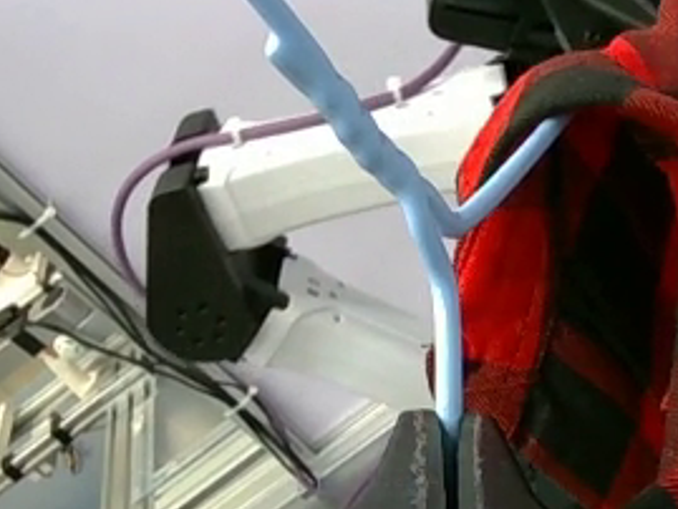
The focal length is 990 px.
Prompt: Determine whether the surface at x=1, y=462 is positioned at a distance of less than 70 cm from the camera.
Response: No.

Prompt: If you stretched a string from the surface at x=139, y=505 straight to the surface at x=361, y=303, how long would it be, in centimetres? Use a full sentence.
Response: distance from the surface at x=139, y=505 to the surface at x=361, y=303 is roughly 67.8 cm

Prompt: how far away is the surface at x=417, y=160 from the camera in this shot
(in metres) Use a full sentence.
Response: Looking through the camera, the surface at x=417, y=160 is about 0.547 m away.

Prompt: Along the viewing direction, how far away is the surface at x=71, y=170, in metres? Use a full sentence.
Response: The surface at x=71, y=170 lies at roughly 0.878 m from the camera.

